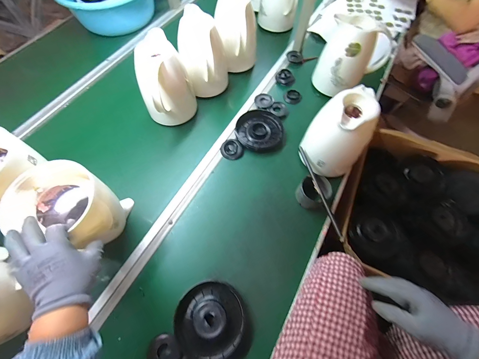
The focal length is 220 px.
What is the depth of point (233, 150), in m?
0.618
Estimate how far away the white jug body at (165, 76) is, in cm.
60.8
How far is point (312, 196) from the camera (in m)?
0.529
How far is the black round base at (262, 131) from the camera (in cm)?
65.1
